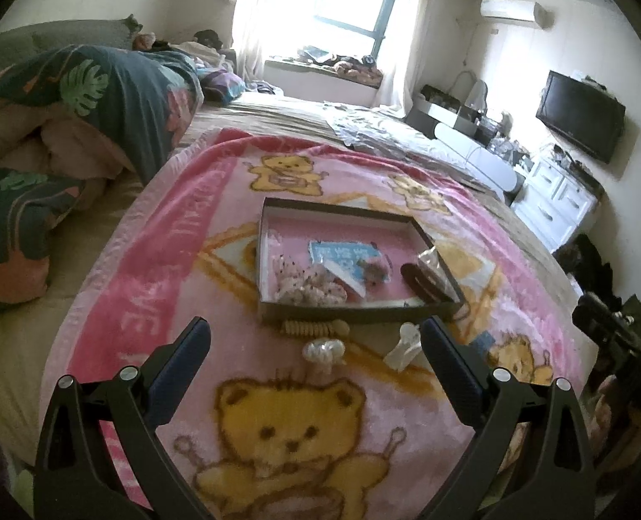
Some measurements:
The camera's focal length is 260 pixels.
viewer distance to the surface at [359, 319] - 31.2 cm
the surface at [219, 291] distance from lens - 31.2 cm
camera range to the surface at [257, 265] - 30.8 cm
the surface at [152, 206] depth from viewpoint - 38.7 cm
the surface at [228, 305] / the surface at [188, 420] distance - 15.0 cm
